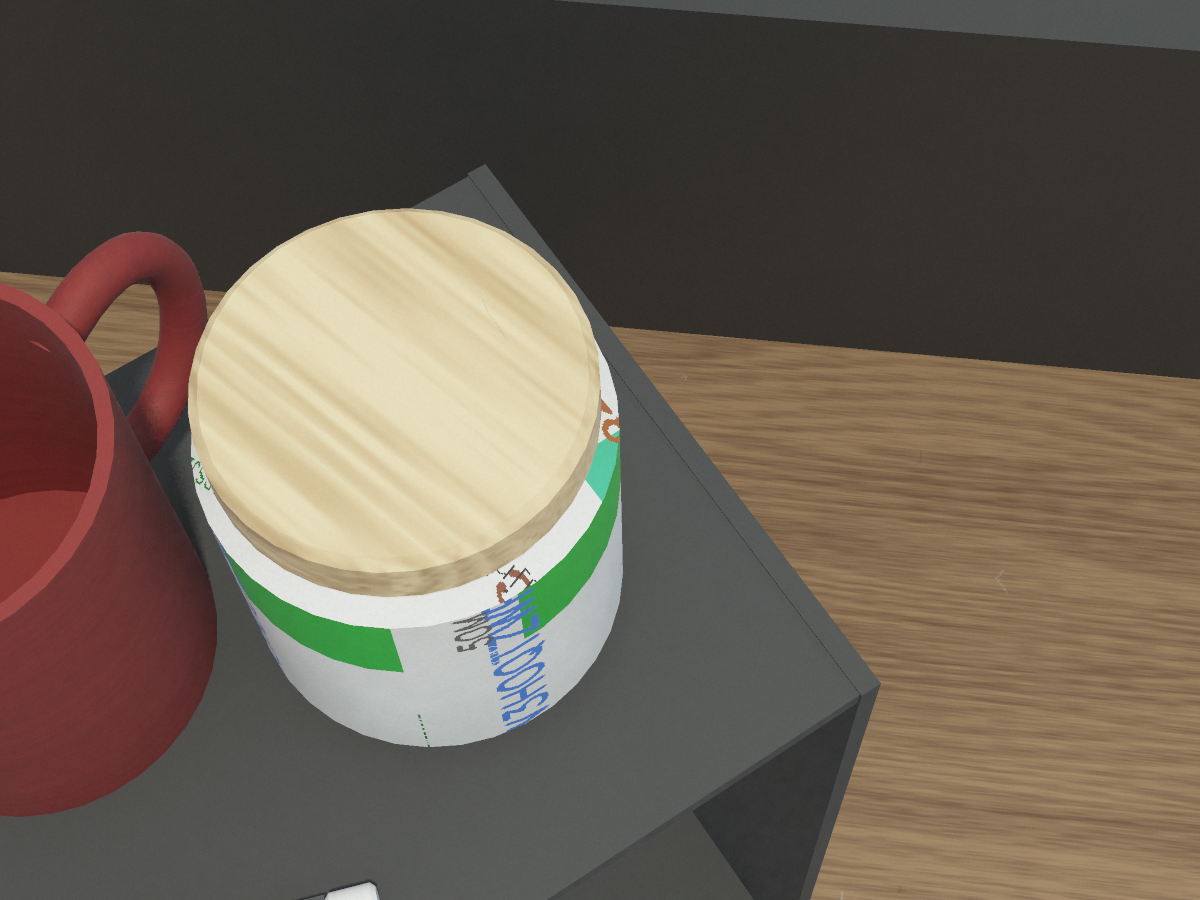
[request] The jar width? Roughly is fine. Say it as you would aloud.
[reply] eight centimetres
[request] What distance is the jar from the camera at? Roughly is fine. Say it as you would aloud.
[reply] thirty-four centimetres
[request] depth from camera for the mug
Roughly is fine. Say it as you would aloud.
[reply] thirty-six centimetres
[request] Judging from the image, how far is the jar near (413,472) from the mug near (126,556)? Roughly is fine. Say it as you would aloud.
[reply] six centimetres
